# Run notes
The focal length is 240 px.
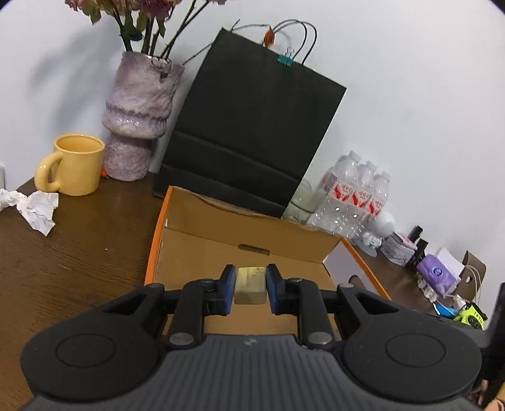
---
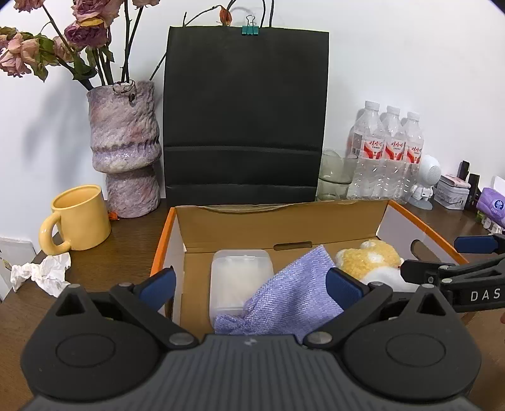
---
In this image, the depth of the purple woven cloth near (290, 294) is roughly 19cm.
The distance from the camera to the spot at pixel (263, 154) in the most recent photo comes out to 36cm.
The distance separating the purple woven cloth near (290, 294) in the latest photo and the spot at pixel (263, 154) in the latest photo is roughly 23cm.
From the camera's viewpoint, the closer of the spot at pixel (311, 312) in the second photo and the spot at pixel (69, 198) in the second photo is the spot at pixel (311, 312) in the second photo.
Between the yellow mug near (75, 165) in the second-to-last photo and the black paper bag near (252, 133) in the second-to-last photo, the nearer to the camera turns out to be the yellow mug.
